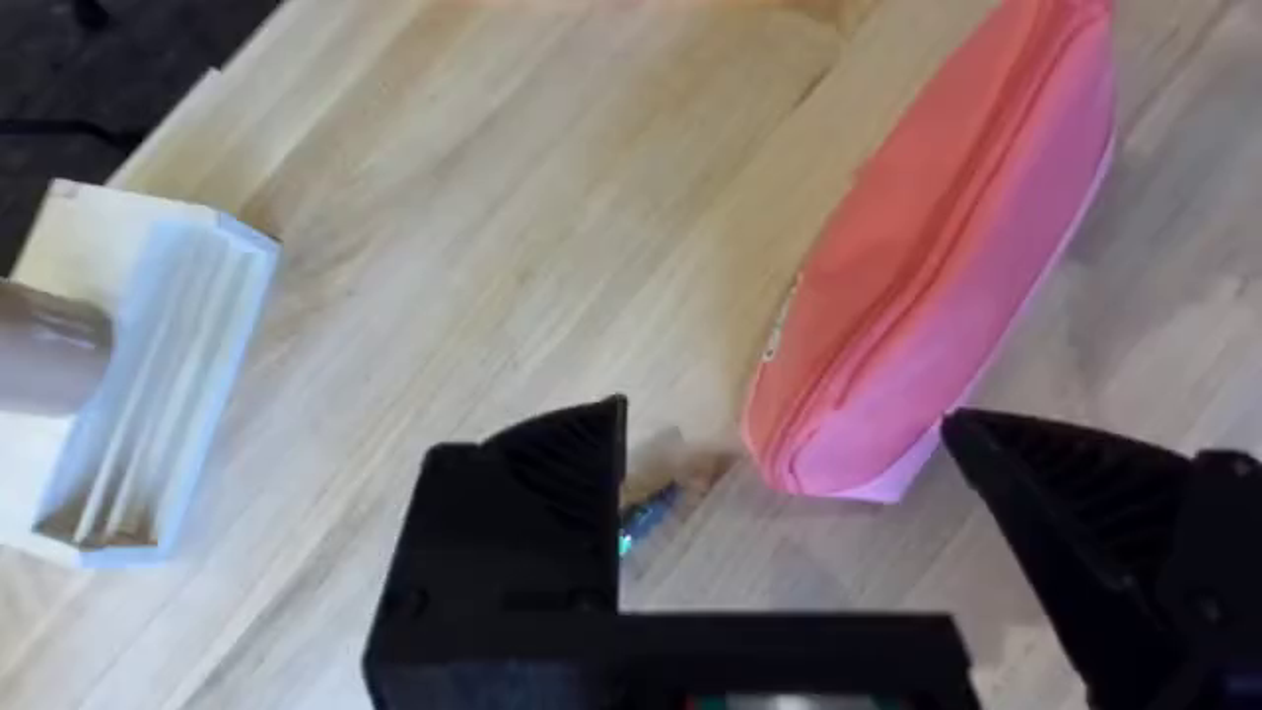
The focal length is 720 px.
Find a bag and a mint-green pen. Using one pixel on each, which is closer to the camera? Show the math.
Bag: pixel (947, 257), depth ≈ 24.7 cm
Mint-green pen: pixel (647, 517), depth ≈ 32.7 cm
Depths: 24.7 < 32.7
Answer: bag
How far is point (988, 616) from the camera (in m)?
0.30
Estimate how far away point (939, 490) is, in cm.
31.2
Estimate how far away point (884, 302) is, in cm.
24.6
